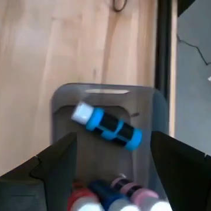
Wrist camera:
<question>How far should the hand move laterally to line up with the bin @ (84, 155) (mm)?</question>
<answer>Left: 33mm.</answer>
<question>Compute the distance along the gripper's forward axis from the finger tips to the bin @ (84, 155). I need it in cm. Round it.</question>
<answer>14cm.</answer>
